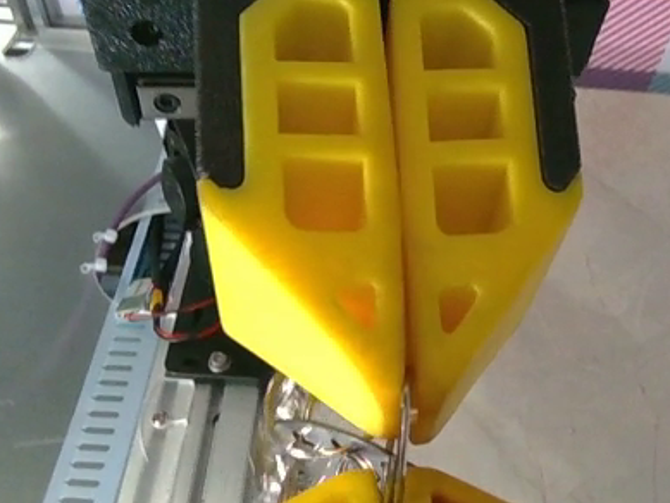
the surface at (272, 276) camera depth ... 0.08 m
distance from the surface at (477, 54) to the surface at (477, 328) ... 0.04 m
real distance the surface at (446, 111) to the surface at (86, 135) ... 0.55 m
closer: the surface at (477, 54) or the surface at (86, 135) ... The surface at (477, 54)
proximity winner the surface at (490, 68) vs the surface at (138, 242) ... The surface at (490, 68)
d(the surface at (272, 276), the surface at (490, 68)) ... 0.04 m
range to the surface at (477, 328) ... 0.08 m
